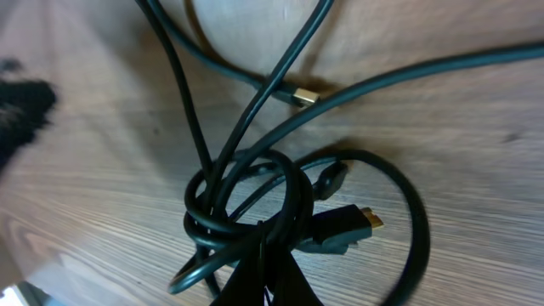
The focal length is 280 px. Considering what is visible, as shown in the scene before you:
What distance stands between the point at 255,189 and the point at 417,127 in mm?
105

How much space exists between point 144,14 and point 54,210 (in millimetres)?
359

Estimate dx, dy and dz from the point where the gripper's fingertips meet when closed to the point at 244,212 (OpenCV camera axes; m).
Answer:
(-0.017, 0.006, 0.093)

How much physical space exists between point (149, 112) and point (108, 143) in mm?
76

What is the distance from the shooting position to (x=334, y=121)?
14.1 centimetres

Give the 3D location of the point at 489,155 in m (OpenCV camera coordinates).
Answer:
(0.092, 0.001, 0.114)

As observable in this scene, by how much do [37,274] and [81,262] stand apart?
29.6 centimetres

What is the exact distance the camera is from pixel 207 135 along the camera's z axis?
18.8 cm

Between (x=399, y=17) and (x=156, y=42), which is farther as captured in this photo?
(x=156, y=42)

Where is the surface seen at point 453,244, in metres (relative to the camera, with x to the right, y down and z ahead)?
(0.091, 0.046, 0.135)

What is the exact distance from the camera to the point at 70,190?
33.9 centimetres

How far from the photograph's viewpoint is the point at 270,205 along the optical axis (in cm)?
18.4

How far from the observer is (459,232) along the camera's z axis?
0.13 metres

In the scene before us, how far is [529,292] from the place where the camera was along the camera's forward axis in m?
0.13

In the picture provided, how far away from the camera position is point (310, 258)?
185mm

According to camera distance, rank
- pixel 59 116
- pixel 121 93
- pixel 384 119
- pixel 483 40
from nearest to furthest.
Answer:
pixel 483 40, pixel 384 119, pixel 121 93, pixel 59 116

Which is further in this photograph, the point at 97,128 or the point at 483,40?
the point at 97,128

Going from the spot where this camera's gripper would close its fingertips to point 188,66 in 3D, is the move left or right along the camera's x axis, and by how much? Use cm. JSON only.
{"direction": "left", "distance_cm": 5.1}

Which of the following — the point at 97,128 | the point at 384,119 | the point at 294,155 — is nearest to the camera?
the point at 384,119

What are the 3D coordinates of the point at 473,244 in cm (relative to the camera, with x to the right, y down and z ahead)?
(9.8, 4.4, 13.1)

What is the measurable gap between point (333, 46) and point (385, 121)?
43 millimetres

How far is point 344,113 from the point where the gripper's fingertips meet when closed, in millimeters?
78

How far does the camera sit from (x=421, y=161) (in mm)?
128

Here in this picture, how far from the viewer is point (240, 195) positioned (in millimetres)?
194

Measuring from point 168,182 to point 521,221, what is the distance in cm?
22.4

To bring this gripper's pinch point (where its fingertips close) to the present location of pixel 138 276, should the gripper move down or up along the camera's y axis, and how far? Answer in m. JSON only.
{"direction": "down", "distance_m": 0.118}

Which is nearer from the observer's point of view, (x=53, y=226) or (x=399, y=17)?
(x=399, y=17)
